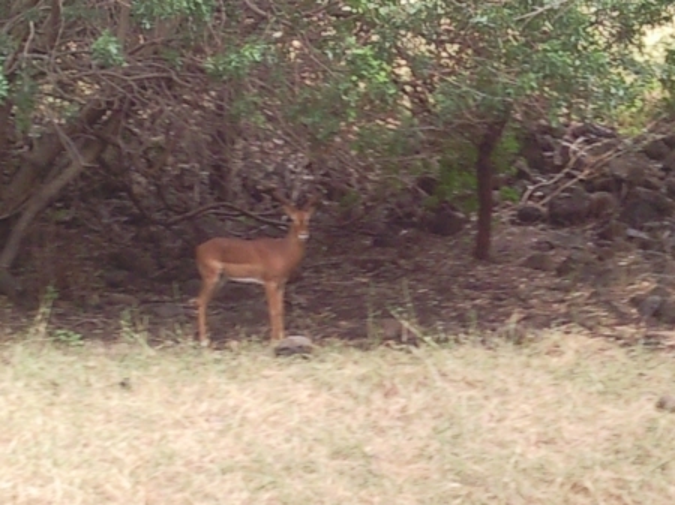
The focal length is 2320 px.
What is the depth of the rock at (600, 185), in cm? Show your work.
Endpoints: (585, 183), (621, 184)
Actual span ~ 36.3 cm
Span in the image = sqrt((621 - 585)**2 + (184 - 183)**2) = 36 px
Depth = focal length * actual span / span in the image = 2320 * 36.3 / 36 = 2339.3 cm
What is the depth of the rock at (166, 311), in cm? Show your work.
Endpoints: (149, 310), (184, 310)
Actual span ~ 26.6 cm
Span in the image = 184 - 149 = 35 px
Depth = focal length * actual span / span in the image = 2320 * 26.6 / 35 = 1763.2 cm
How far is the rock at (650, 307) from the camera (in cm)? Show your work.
Endpoints: (656, 294), (644, 317)
Actual span ~ 18.1 cm
Span in the image = sqrt((656 - 644)**2 + (317 - 294)**2) = 26 px
Depth = focal length * actual span / span in the image = 2320 * 18.1 / 26 = 1615.1 cm
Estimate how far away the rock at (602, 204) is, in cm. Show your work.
Endpoints: (589, 204), (617, 204)
Actual span ~ 27.4 cm
Span in the image = 617 - 589 = 28 px
Depth = focal length * actual span / span in the image = 2320 * 27.4 / 28 = 2270.3 cm
